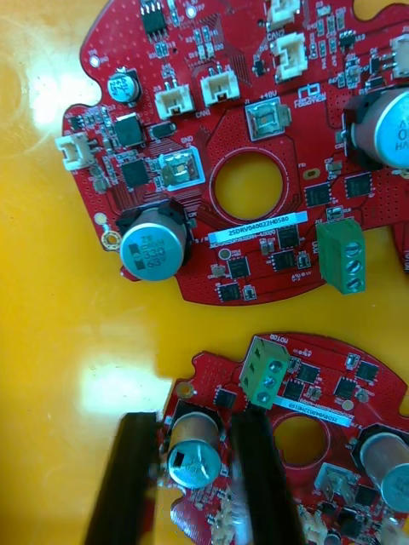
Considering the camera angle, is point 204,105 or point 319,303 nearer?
point 204,105

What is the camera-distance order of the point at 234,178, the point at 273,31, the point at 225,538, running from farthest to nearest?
1. the point at 225,538
2. the point at 234,178
3. the point at 273,31

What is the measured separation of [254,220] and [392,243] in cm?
4.3

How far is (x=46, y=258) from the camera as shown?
110mm

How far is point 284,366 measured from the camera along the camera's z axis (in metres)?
0.095

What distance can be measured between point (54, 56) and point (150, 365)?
0.328 ft

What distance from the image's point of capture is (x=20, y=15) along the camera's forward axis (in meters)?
0.090

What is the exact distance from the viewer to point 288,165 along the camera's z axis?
8.8cm

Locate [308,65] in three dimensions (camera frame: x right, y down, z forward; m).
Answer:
(0.026, -0.046, 0.078)

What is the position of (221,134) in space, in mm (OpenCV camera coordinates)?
(6, -33, 85)

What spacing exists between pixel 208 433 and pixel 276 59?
0.343ft

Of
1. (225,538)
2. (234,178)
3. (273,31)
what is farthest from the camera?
(225,538)

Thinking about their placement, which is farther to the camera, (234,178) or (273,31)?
(234,178)

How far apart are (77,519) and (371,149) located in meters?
0.179

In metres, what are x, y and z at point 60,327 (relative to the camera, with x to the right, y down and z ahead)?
(-0.048, 0.022, 0.117)

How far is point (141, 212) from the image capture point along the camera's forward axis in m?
0.091

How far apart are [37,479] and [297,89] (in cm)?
17.3

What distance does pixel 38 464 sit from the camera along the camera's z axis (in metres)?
0.138

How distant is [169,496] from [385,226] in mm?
130

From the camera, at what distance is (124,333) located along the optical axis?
4.54 inches

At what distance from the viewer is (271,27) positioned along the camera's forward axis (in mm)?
73

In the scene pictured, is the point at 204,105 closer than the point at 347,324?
Yes

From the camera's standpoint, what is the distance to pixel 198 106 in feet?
0.271
